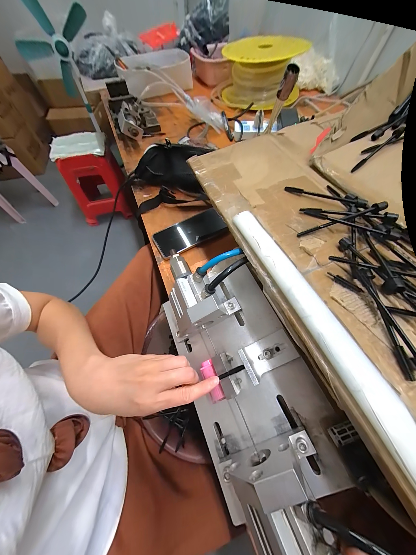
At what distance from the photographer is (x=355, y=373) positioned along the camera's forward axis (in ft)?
0.45

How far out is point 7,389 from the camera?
0.19 meters

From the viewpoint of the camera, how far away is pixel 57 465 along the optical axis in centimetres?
22.0

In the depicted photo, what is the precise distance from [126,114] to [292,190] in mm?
634

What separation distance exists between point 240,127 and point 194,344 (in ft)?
2.22

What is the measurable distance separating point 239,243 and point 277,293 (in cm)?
7.8

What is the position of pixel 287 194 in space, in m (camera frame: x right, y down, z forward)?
(0.114, -0.120, 0.260)

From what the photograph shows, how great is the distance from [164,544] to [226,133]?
0.96 metres

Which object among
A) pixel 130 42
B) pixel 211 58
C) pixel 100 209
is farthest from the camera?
pixel 100 209

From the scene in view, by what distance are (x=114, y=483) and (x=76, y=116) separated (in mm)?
2833

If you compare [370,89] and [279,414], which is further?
[370,89]

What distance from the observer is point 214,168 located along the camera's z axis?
308mm

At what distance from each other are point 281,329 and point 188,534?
1.192 ft

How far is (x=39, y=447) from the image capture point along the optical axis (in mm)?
198

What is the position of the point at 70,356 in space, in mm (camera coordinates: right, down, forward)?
(-175, 101, 229)

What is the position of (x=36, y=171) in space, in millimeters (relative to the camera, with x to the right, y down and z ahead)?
(-1683, -1041, 1767)

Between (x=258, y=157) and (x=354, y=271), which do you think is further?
(x=258, y=157)

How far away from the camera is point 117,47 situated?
1.06 meters

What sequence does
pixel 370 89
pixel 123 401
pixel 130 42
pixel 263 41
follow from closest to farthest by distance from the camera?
pixel 123 401 < pixel 370 89 < pixel 263 41 < pixel 130 42

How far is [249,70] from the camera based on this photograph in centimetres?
59.0

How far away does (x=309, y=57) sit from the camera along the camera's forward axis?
0.76 m

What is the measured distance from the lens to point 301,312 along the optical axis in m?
0.17
